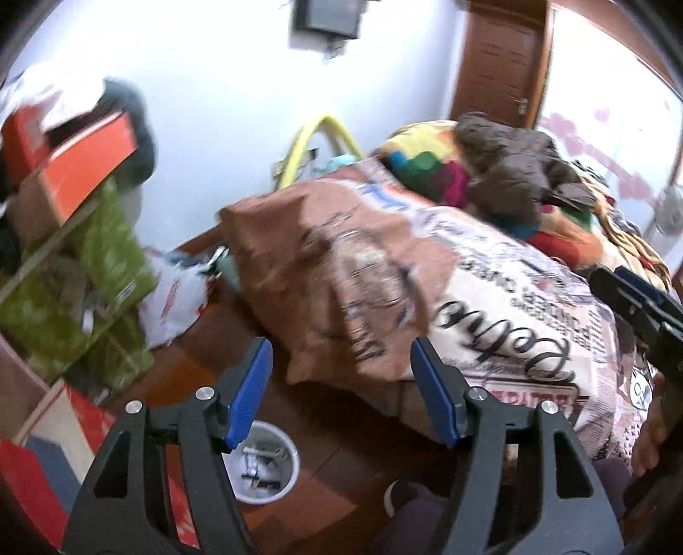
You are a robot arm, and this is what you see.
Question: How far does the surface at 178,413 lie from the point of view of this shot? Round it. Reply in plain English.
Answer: I'd estimate 6 cm.

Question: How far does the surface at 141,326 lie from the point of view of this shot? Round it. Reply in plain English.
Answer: I'd estimate 66 cm.

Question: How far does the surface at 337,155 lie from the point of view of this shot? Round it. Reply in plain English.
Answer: I'd estimate 150 cm.

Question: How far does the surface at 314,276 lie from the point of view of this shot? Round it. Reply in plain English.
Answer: I'd estimate 39 cm.

